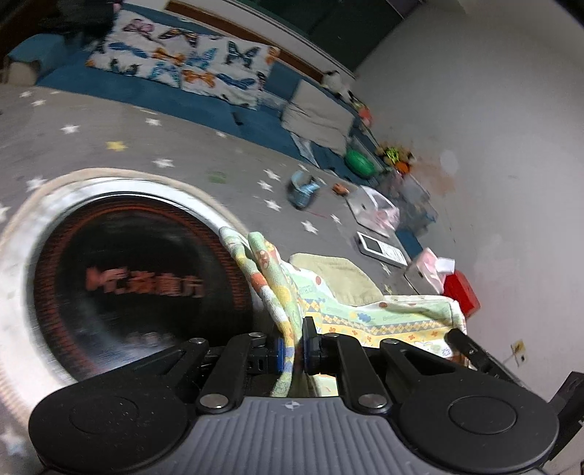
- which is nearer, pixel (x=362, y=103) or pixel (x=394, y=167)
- pixel (x=394, y=167)
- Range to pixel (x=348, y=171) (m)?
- 1.89 metres
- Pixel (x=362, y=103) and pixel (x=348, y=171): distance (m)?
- 0.94 metres
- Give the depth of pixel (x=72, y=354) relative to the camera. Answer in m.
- 0.14 metres
